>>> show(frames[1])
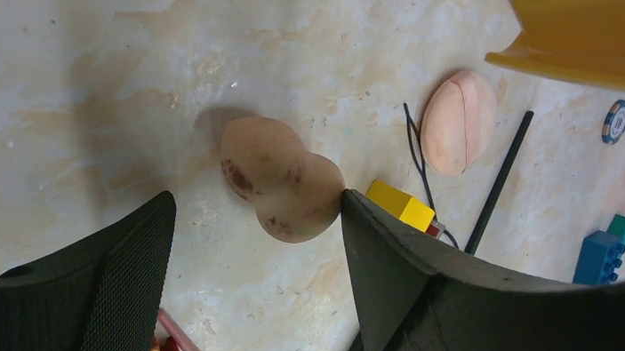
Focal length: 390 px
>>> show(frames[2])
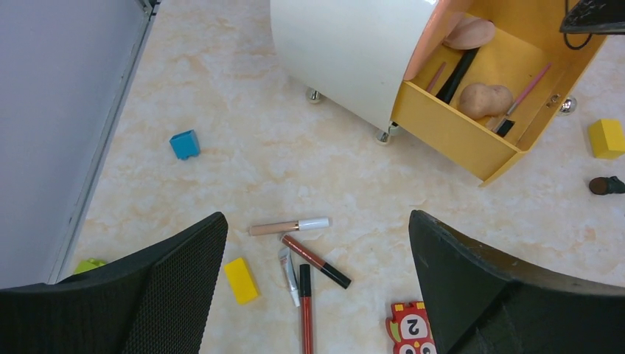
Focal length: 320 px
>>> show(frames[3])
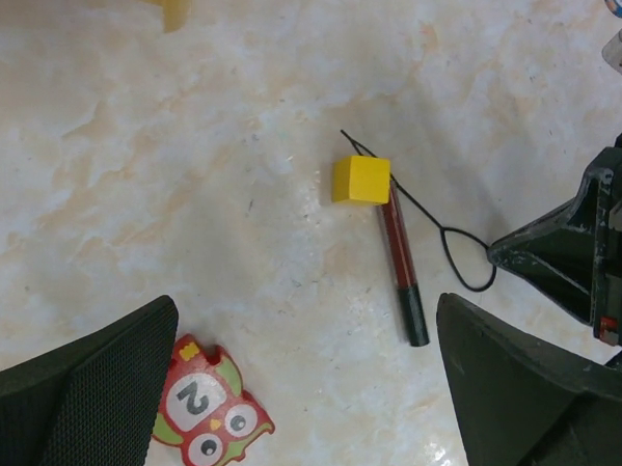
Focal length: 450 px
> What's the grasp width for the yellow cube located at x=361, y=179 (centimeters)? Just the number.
3
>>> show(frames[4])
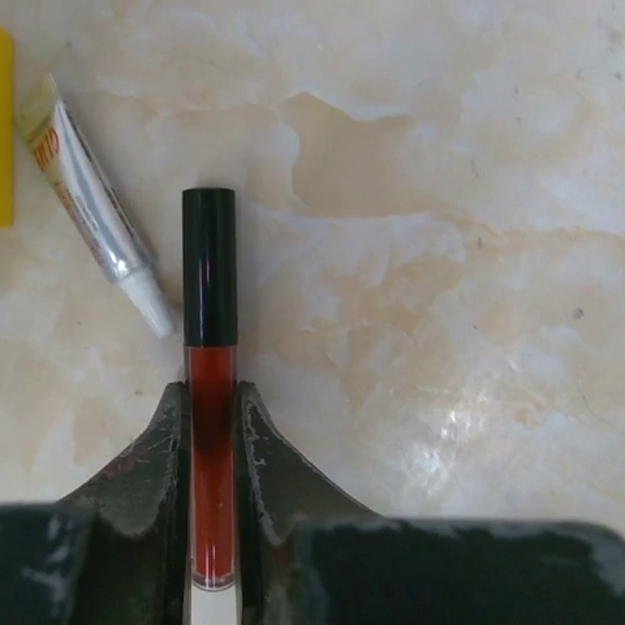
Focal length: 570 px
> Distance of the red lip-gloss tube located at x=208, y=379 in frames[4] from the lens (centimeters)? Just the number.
14
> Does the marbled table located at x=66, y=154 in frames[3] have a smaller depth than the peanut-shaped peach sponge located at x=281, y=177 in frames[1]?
No.
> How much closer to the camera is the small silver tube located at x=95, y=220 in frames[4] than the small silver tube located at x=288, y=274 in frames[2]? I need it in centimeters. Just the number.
25
